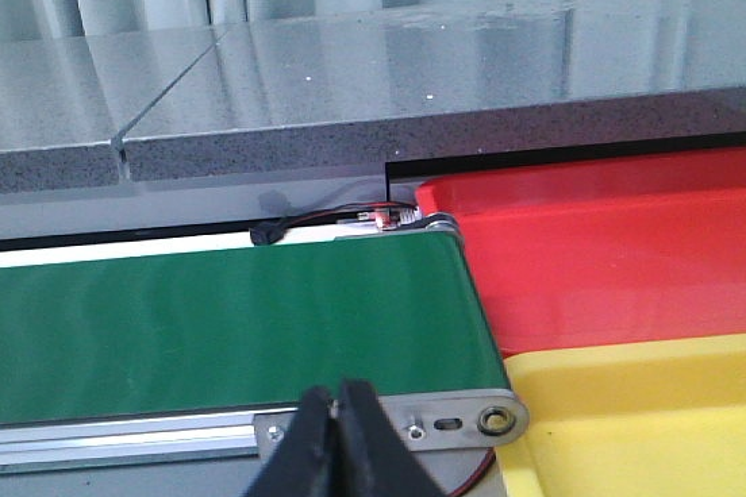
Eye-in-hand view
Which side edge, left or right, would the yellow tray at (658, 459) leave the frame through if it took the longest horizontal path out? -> left
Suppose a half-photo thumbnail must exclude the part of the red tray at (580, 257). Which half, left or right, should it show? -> left
